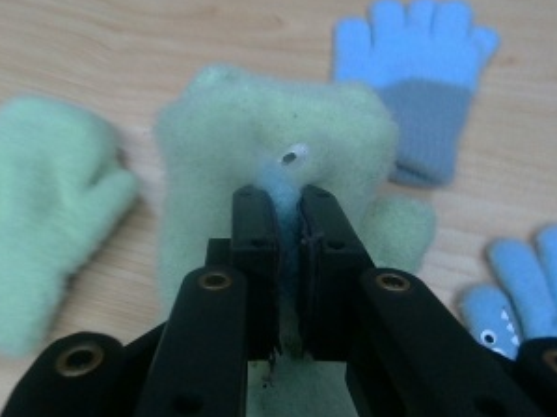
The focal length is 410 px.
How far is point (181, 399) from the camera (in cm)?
4.7
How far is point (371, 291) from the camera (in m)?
0.067
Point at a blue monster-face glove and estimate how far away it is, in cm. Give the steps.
Location: (416, 51)
Endpoints: (334, 59), (468, 105)
Size in pixels = sqrt((468 - 334)^2 + (105 - 59)^2) = 142 px
True size ≈ 7.3 cm
Depth = focal length * true size / size in pixels = 410 * 7.3 / 142 = 21.1 cm
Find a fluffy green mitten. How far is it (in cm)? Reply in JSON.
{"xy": [49, 188], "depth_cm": 17.8}
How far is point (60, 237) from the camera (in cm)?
17.0
